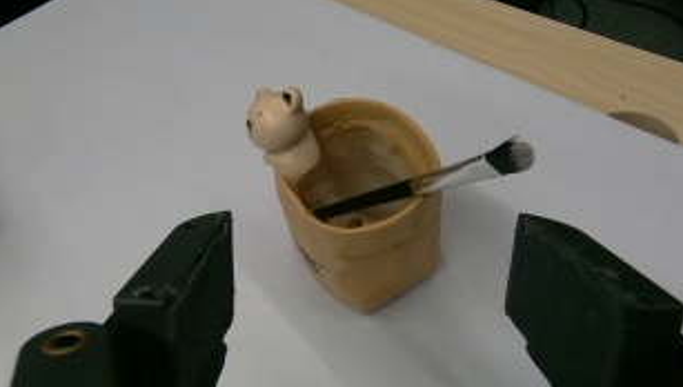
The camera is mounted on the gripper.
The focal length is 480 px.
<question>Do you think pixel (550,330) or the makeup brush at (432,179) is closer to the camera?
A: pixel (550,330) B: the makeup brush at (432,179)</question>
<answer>A: pixel (550,330)</answer>
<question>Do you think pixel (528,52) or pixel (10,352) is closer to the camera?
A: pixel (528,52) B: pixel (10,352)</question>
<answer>B: pixel (10,352)</answer>
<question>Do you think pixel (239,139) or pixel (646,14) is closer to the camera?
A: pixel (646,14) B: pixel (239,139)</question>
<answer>B: pixel (239,139)</answer>
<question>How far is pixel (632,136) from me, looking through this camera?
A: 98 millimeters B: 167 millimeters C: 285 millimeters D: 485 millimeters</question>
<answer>C: 285 millimeters</answer>
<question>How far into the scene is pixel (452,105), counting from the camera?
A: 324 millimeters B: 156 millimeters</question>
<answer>A: 324 millimeters</answer>
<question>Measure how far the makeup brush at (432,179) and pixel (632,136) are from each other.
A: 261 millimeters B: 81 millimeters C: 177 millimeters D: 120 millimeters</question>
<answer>C: 177 millimeters</answer>
